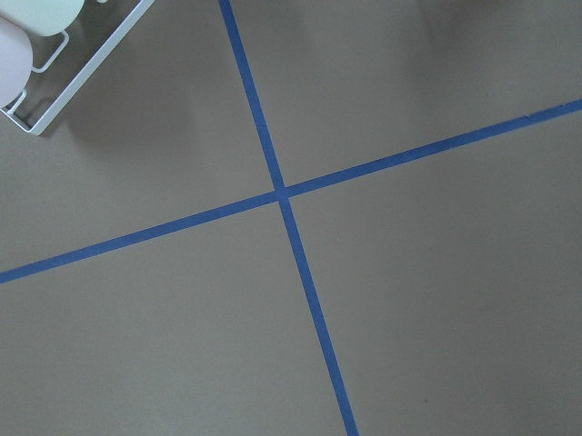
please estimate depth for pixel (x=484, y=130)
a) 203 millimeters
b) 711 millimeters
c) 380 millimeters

c) 380 millimeters

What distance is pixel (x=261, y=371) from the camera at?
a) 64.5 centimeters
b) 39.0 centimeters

b) 39.0 centimeters

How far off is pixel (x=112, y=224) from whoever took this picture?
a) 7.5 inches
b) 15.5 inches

b) 15.5 inches

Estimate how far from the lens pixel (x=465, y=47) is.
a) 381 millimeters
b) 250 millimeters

a) 381 millimeters

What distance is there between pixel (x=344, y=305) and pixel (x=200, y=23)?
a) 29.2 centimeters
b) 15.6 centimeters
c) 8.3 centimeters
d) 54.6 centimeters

a) 29.2 centimeters

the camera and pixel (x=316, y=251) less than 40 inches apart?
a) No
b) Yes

b) Yes

